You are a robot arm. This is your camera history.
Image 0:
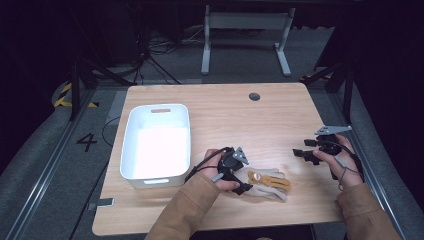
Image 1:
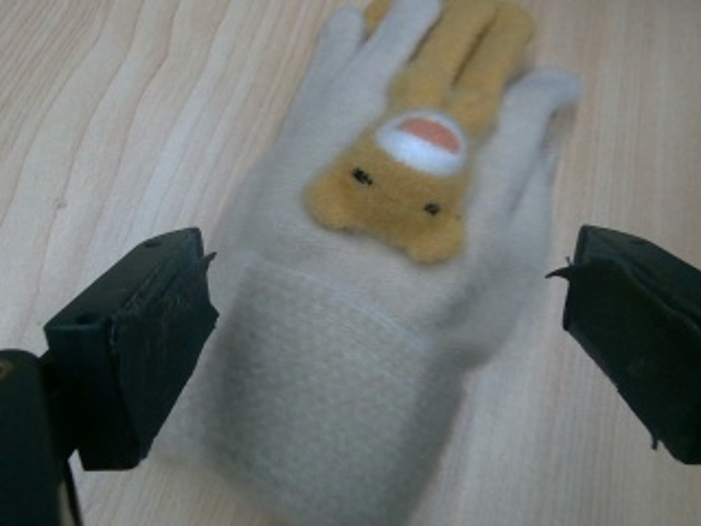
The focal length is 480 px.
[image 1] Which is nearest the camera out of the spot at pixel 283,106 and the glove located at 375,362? the glove located at 375,362
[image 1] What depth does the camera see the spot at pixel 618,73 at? about 0.208 meters
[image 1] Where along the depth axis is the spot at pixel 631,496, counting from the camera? about 0.148 meters
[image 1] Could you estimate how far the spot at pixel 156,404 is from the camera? about 0.078 meters
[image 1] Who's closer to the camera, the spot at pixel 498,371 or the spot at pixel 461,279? the spot at pixel 461,279
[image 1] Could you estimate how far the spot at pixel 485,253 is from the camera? about 0.128 meters
